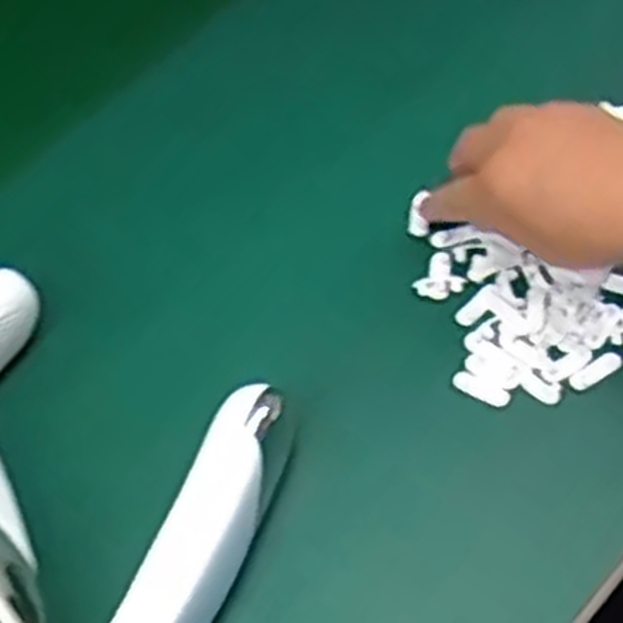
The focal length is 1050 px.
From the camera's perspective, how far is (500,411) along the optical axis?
51.5 centimetres

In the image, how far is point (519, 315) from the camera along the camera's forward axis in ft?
1.72

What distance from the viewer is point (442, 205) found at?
0.53m

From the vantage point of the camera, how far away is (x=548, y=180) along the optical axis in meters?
0.46

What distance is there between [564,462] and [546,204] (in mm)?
134

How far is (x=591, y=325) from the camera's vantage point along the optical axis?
0.52m

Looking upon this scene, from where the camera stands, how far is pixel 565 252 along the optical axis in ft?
1.57

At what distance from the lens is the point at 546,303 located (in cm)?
52.2

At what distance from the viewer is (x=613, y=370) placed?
508 mm

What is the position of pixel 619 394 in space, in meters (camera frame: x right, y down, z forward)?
(0.154, 0.042, 0.507)

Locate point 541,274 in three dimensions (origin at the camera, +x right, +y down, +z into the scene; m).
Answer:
(0.119, -0.019, 0.530)

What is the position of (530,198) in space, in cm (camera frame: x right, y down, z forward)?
(10.0, -5.1, 46.9)

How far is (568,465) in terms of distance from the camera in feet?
1.68

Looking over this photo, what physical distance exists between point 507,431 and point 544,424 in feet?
0.06
